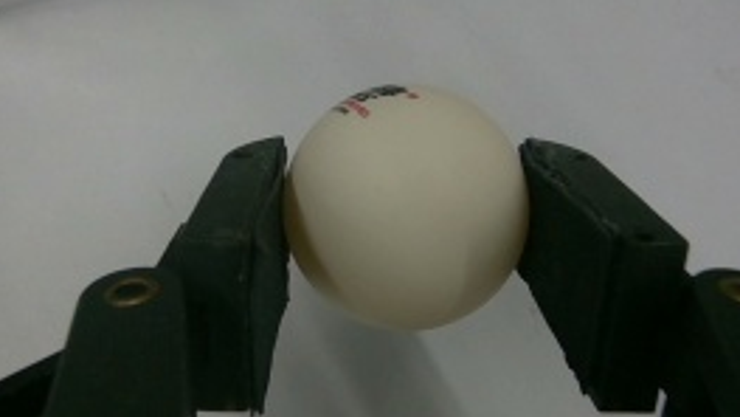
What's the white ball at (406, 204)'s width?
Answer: around 31 millimeters
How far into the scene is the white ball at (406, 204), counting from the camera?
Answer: around 72 millimeters
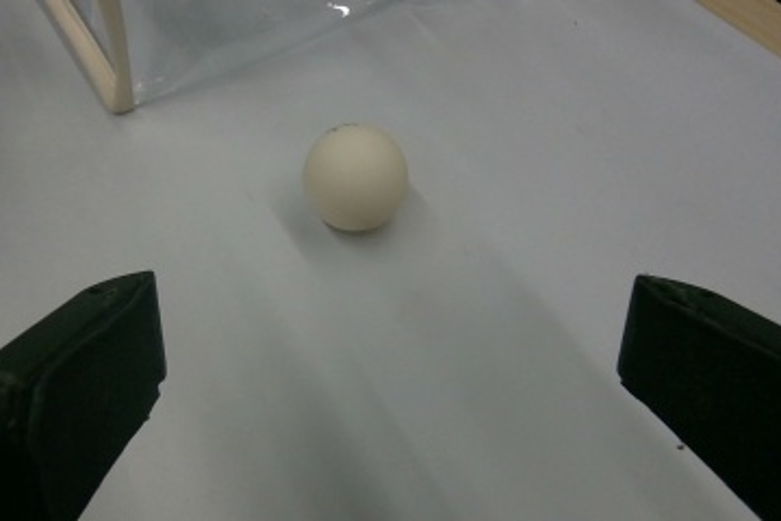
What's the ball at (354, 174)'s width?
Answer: around 39 millimeters
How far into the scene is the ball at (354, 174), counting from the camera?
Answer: around 162 millimeters
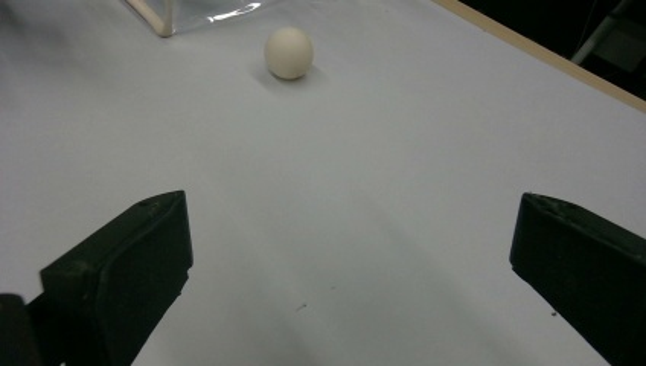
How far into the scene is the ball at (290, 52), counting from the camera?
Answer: around 254 millimeters
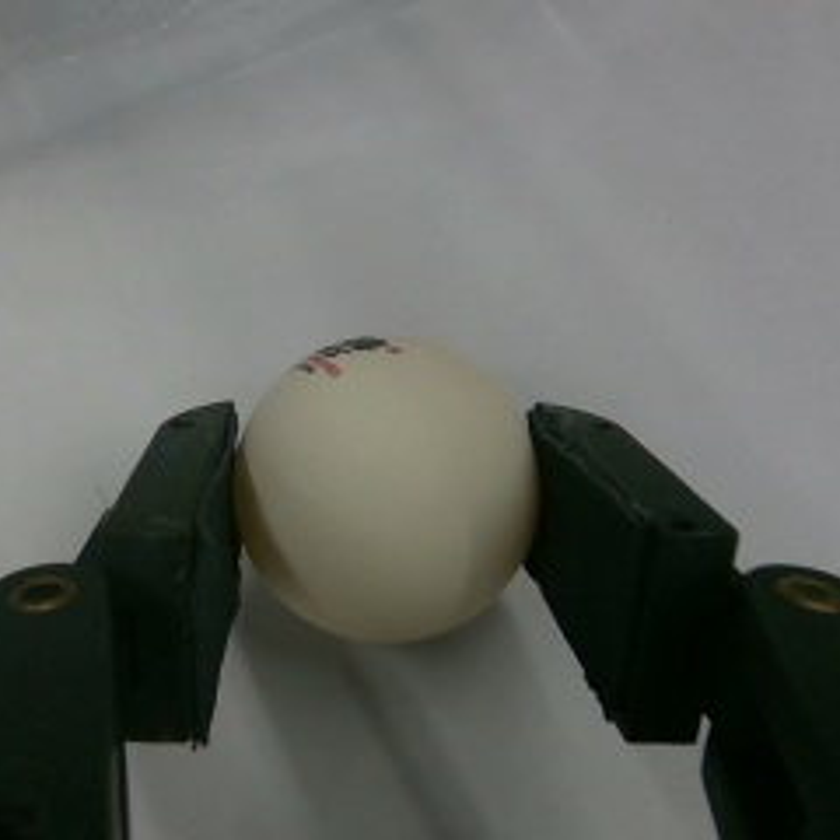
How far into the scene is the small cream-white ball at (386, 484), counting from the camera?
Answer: around 71 millimeters
